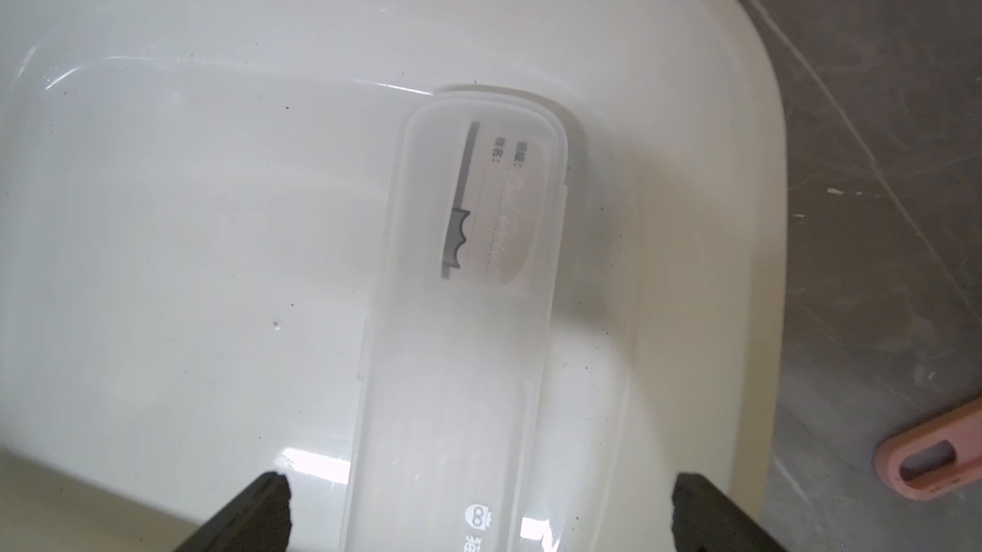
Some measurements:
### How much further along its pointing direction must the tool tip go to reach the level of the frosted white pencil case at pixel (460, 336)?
~79mm.

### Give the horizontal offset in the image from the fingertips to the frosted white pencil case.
Left: 3mm.

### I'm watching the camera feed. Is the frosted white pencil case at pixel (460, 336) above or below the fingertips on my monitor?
Above.

